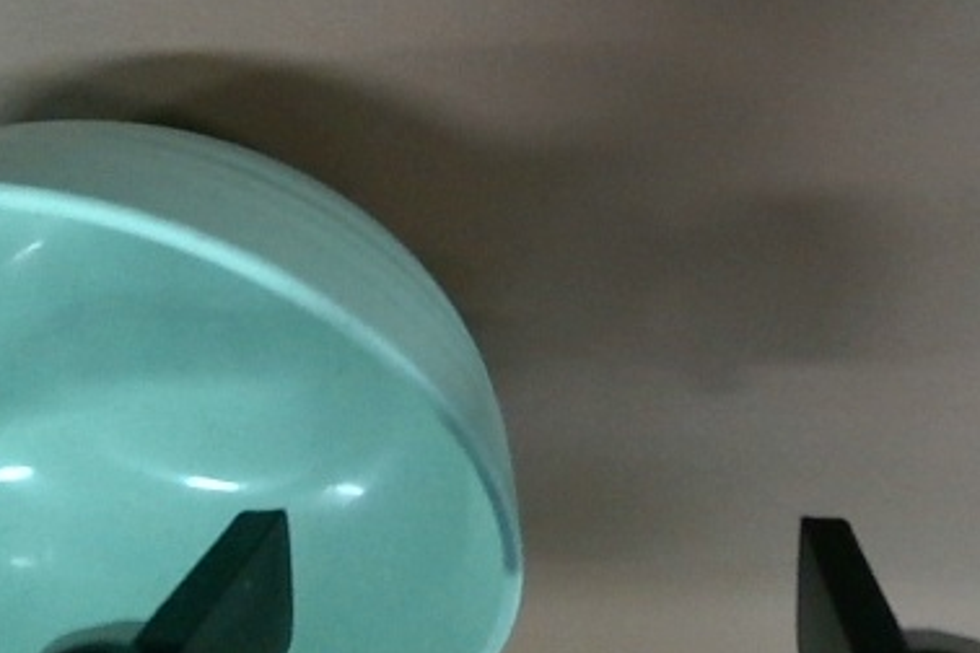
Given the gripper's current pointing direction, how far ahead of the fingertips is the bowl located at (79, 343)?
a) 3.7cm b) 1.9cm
a) 3.7cm
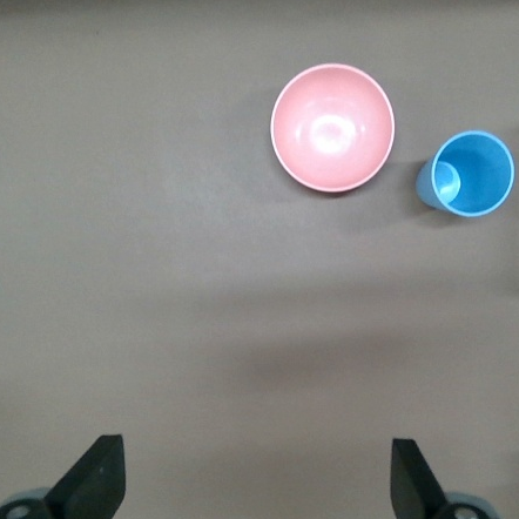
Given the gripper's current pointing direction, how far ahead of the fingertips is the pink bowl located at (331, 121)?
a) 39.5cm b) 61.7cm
a) 39.5cm
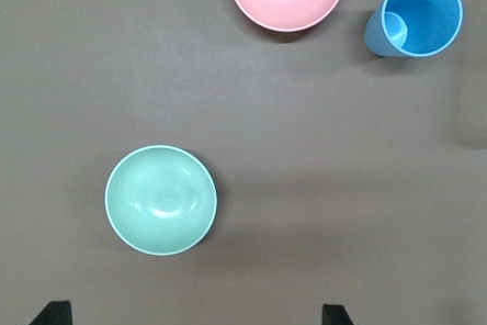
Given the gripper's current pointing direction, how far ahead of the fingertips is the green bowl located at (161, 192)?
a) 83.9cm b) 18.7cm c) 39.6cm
c) 39.6cm
